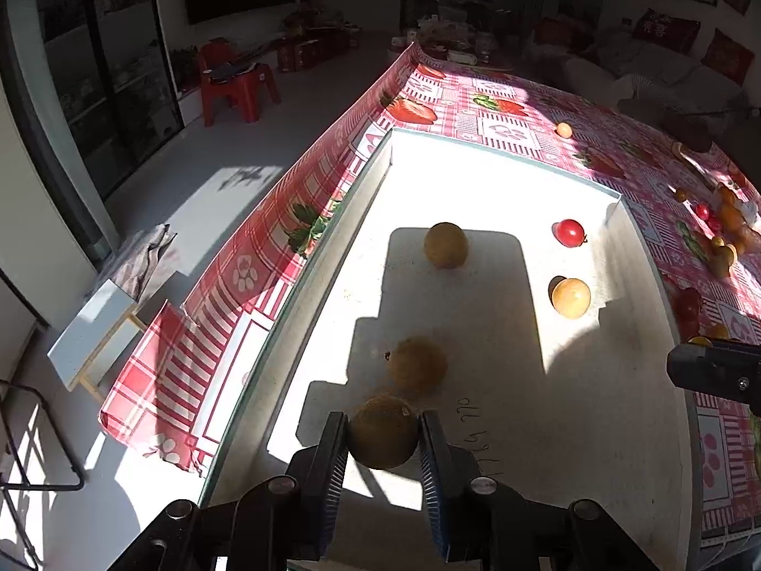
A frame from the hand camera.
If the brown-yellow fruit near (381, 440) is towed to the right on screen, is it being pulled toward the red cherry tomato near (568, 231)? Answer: Yes
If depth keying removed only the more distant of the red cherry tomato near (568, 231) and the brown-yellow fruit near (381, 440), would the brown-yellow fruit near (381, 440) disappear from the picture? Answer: No
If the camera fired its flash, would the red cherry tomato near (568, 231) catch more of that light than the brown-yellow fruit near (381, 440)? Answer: No
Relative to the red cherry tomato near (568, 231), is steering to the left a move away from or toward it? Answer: Away from
